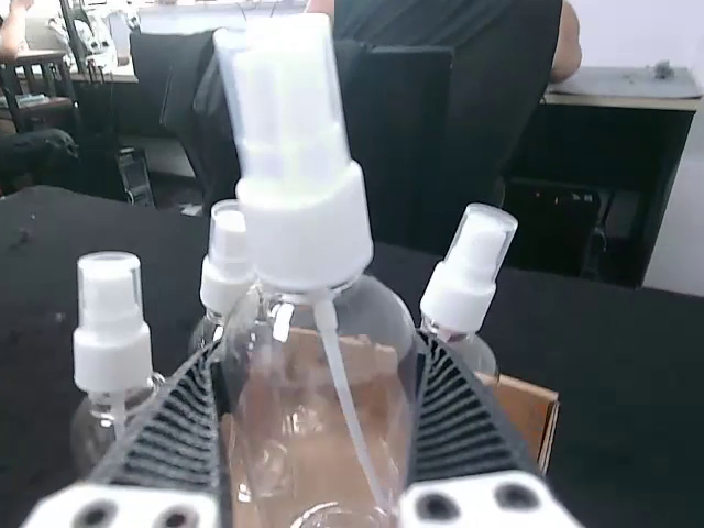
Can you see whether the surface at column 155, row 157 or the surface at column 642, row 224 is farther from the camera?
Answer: The surface at column 155, row 157
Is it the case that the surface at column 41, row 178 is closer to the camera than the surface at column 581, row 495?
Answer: No
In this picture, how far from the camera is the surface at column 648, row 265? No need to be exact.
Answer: 5 feet
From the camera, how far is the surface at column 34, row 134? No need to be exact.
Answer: 6 feet
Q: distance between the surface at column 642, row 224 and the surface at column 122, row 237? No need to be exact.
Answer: 5 feet
